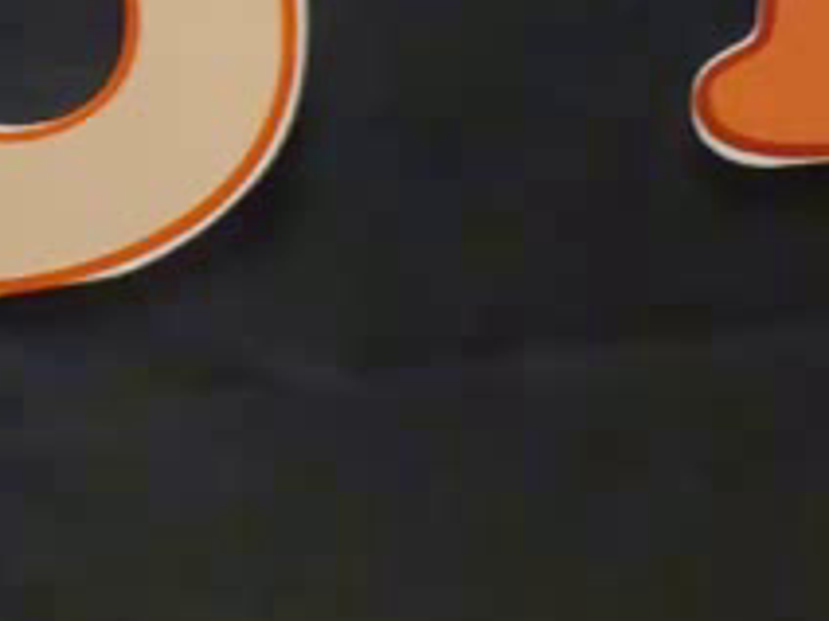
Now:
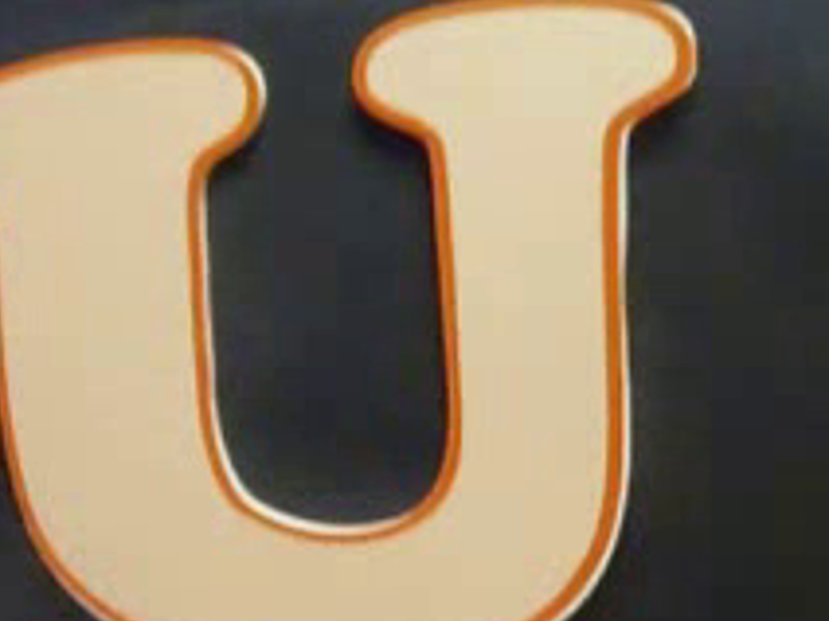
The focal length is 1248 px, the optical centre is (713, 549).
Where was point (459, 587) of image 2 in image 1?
[156, 161]
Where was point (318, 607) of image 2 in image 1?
[27, 209]
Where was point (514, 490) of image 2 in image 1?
[195, 52]
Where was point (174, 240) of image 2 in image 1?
out of view
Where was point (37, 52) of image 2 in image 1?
out of view
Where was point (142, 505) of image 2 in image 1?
out of view
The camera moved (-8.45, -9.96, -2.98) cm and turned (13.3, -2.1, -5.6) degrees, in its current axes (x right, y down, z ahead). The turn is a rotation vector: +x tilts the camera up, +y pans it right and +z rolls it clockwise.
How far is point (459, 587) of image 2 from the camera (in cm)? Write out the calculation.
Match in image 1: (156, 161)
Lens distortion: too large to triangulate
Depth ≈ 51.4 cm
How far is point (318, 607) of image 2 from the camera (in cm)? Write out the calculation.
Match in image 1: (27, 209)
Lens distortion: too large to triangulate
Depth ≈ 51.2 cm
